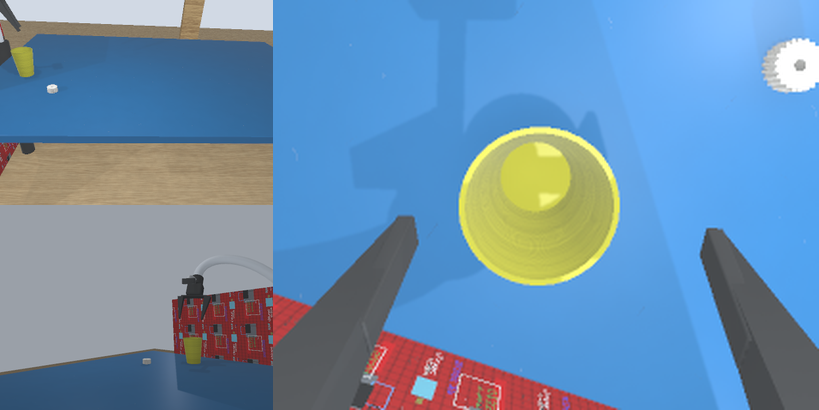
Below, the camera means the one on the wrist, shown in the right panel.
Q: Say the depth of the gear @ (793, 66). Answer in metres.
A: About 0.310 metres.
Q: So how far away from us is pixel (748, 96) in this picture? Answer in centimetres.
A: 33.2 centimetres.
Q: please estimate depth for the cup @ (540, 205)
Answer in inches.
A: I'd estimate 13.3 inches.
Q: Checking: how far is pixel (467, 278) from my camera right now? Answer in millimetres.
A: Around 352 millimetres.
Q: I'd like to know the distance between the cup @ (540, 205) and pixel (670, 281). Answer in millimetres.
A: Best guess: 117 millimetres.
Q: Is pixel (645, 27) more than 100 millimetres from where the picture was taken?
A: Yes
